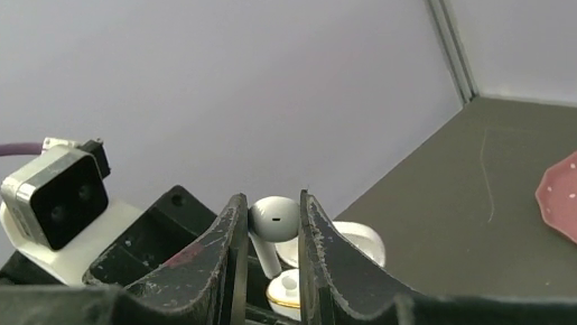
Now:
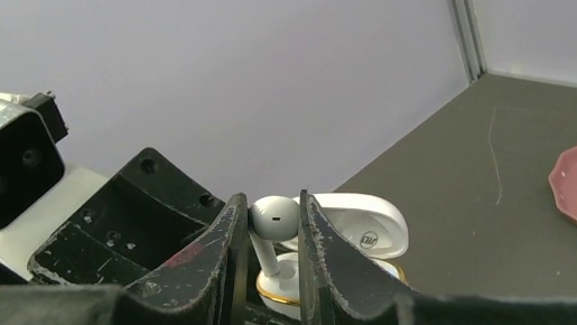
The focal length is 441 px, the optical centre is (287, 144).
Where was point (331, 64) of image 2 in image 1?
[326, 97]
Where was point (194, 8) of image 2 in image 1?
[195, 54]
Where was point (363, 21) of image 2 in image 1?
[354, 56]
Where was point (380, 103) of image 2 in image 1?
[376, 131]
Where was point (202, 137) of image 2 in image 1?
[208, 172]
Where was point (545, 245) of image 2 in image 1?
[534, 258]
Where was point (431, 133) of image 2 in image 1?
[427, 157]
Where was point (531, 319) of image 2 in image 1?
on the gripper
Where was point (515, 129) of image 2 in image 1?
[505, 148]
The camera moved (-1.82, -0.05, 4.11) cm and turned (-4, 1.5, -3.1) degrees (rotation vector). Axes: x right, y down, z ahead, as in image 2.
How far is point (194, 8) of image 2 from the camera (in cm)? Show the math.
In image 1: (195, 54)
Lens distortion: small
With the camera's turn undone = (195, 54) rotated by (4, -1.5, 3.1) degrees = (187, 15)
Shift in x = 187 − 194 = -7 px, too small to triangulate
Depth ≈ 60.4 cm
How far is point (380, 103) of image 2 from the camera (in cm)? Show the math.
In image 1: (376, 131)
Lens distortion: small
With the camera's turn undone = (376, 131) rotated by (4, -1.5, 3.1) degrees = (366, 105)
Shift in x = 366 − 380 = -14 px
Pixels from centre = 366 − 287 = 79 px
Depth = (focal length × move right − pixels from centre × move ahead) / shift = (441 × (-1.82) − 79 × 4.11) / (-14) = (-802.62 − 324.69) / (-14) = -1127.31 / (-14) = 80.5 cm
